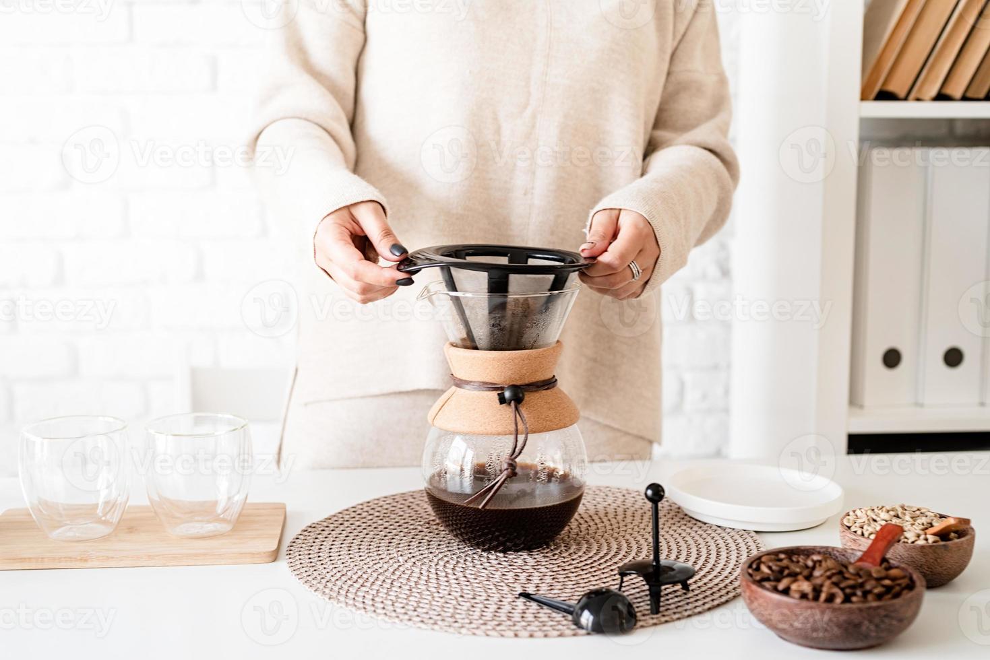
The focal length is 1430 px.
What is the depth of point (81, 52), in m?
1.96
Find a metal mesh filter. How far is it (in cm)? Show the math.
Pixel: (500, 294)
Endpoints: (399, 268), (573, 300)
Size in pixels = √((573 − 399)² + (300 − 268)²) = 177 px
Real size ≈ 14.2 cm
Distance from the camera = focal length × real size / size in pixels = 1430 × 14.2 / 177 = 114.7 cm
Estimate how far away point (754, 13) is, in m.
1.88
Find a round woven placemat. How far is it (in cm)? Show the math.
Pixel: (488, 586)
Endpoints: (290, 566), (761, 546)
Size in pixels = √((761 − 290)² + (566 − 546)²) = 471 px
Real size ≈ 37.4 cm
Distance from the camera = focal length × real size / size in pixels = 1430 × 37.4 / 471 = 113.5 cm
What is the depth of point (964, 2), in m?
1.75
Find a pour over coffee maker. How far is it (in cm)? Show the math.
Pixel: (503, 396)
Endpoints: (497, 248), (509, 550)
Size in pixels = √((509 − 497)² + (550 − 248)²) = 302 px
Real size ≈ 24.2 cm
Distance from the camera = focal length × real size / size in pixels = 1430 × 24.2 / 302 = 114.6 cm
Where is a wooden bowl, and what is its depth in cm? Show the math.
Pixel: (831, 615)
Endpoints: (743, 599), (914, 617)
Size in pixels = √((914 − 743)² + (617 − 599)²) = 172 px
Real size ≈ 11.7 cm
Distance from the camera = focal length × real size / size in pixels = 1430 × 11.7 / 172 = 97.3 cm
